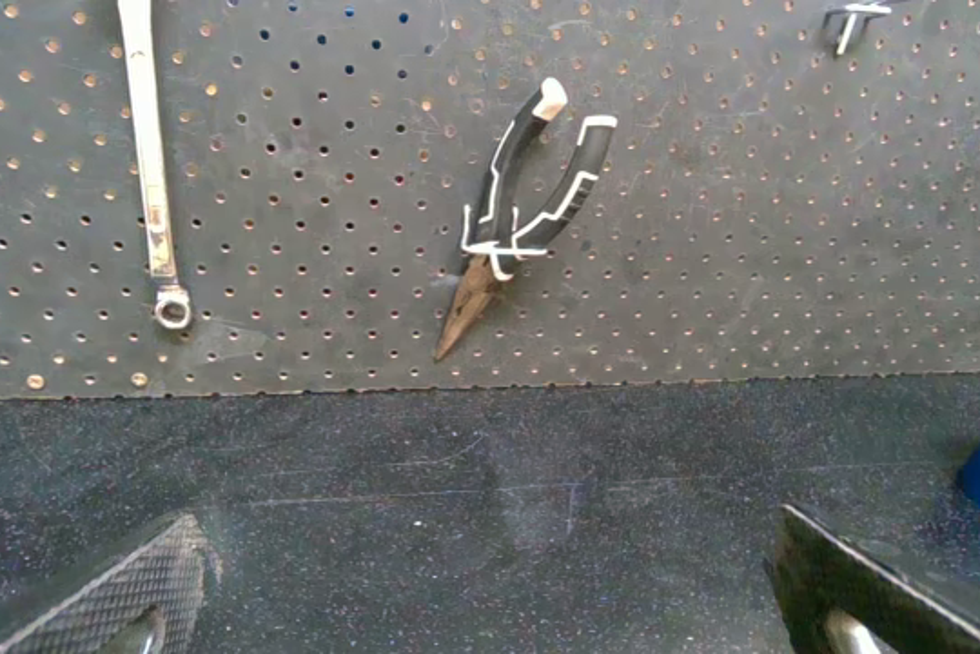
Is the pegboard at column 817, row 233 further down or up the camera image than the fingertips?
The pegboard at column 817, row 233 is further up in the camera image.
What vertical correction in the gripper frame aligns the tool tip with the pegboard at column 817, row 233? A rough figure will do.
Move 4 centimeters down.
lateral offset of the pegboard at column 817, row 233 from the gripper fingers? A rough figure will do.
I'd say 20 centimeters right.
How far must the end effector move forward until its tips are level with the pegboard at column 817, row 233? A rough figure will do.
31 centimeters from the fingertips.
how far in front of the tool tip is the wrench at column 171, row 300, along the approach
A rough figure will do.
20 centimeters or so.
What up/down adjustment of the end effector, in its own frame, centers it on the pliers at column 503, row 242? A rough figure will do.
For the arm to point straight at the pliers at column 503, row 242, its up/down shift in the tool frame is 3 centimeters down.
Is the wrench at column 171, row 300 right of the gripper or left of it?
left
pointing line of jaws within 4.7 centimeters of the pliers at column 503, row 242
Yes
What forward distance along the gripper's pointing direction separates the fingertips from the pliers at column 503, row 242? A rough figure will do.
23 centimeters more.
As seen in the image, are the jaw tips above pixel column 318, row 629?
Yes.
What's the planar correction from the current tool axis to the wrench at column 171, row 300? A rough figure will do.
It's 17 centimeters left and 5 centimeters down in the gripper's frame.
